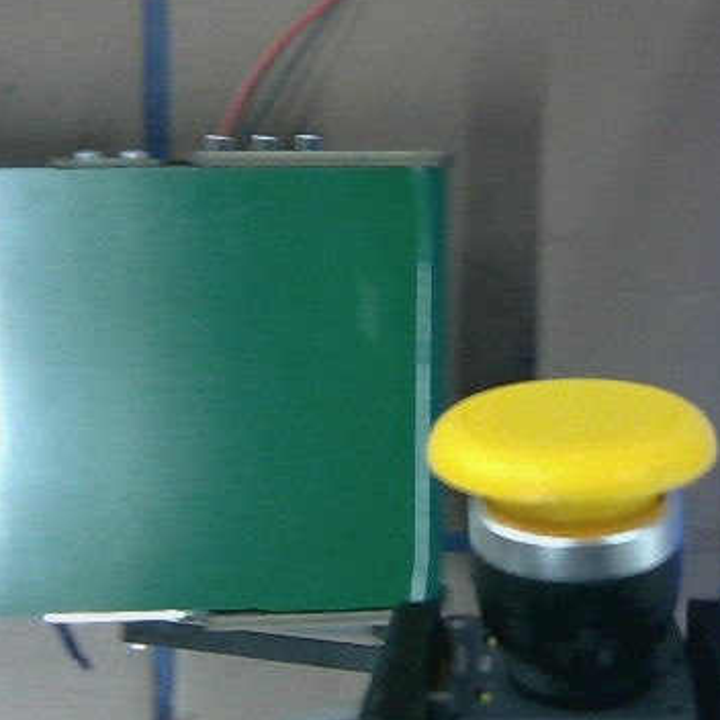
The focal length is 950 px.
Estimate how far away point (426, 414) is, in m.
0.318
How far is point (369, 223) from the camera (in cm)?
30.7
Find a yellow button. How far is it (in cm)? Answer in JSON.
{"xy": [561, 453], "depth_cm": 12.8}
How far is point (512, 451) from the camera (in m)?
0.131
